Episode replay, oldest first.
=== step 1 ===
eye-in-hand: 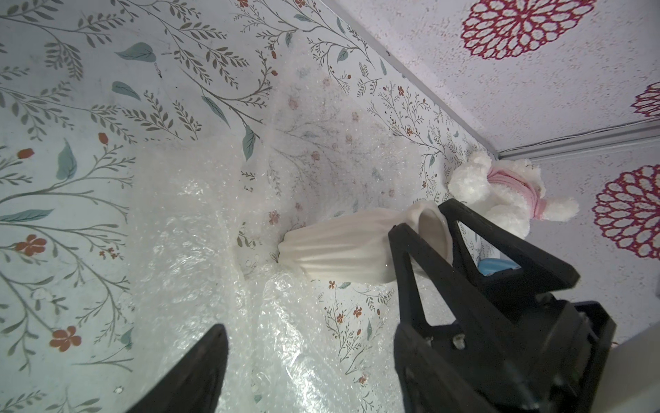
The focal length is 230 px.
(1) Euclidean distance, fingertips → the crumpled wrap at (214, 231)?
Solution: ~12.4 centimetres
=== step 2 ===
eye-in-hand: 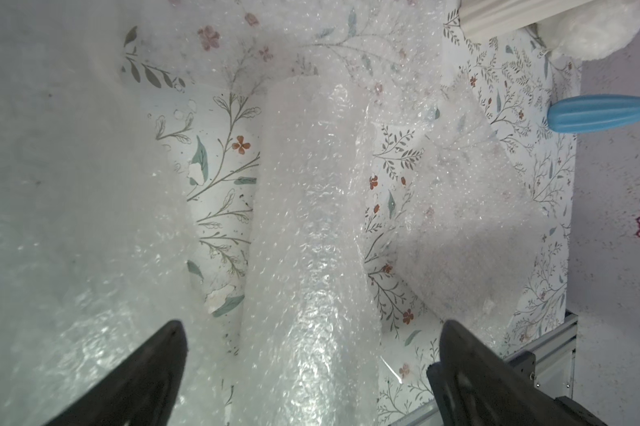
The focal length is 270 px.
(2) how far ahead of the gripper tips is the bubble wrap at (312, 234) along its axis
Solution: ~8.2 centimetres
